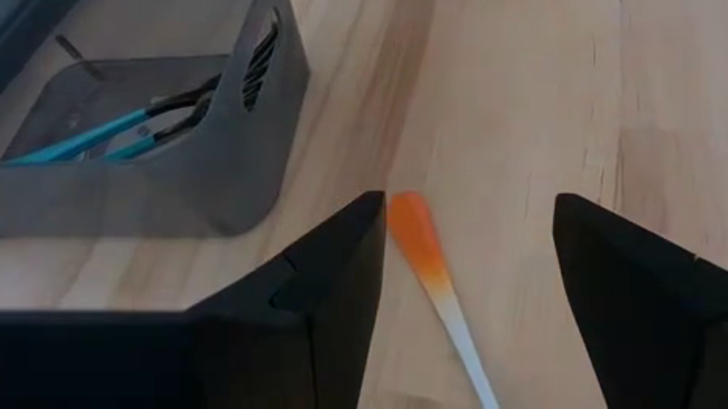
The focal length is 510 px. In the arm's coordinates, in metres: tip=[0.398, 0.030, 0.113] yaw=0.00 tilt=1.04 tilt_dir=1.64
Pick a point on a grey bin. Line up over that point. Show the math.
Grey bin: at (71, 52)
Going straight down, the gripper lands at: (495, 366)
Offset right in the picture ≈ -0.258 m
Offset up in the picture ≈ 0.191 m
Picture right, in the arm's axes = (cos(yaw), sin(yaw)) = (cos(0.00), sin(0.00)) = (1.000, 0.000)
Picture up, in the arm's axes = (-sin(yaw), cos(yaw)) = (0.000, 1.000)
Move = offset right × picture right + offset up × picture up = -0.258 × (1.000, 0.000) + 0.191 × (0.000, 1.000) = (-0.258, 0.191) m
Target = tip + move = (0.398, 0.030) + (-0.258, 0.191) = (0.140, 0.221) m
Length of the move = √((-0.258)² + 0.191²) = 0.321 m
Lined up to begin with (within 0.02 m)? 0.321 ≥ 0.02, so no
